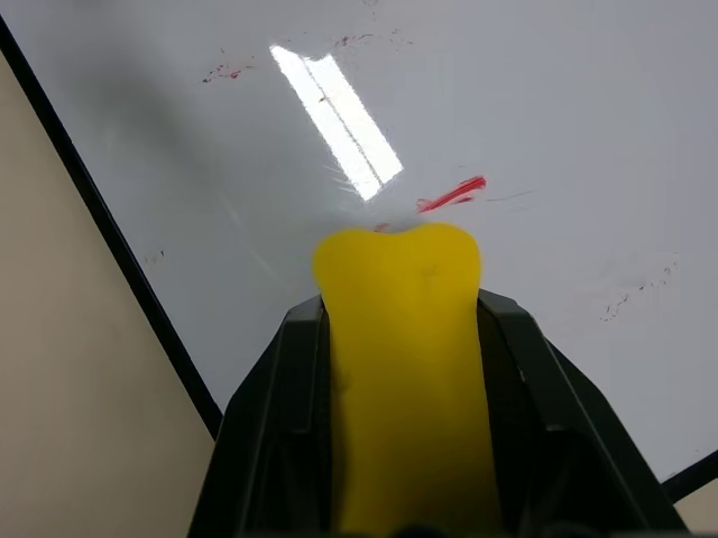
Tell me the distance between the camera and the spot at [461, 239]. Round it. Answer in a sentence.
It's 4 inches away.
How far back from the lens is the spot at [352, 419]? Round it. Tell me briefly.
3 inches from the camera.
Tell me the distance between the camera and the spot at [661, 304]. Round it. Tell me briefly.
Approximately 5 inches.
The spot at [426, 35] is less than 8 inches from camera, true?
yes
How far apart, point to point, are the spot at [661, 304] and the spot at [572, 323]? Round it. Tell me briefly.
roughly 1 inch
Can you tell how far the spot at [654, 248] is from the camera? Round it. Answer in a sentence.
Its depth is about 5 inches.
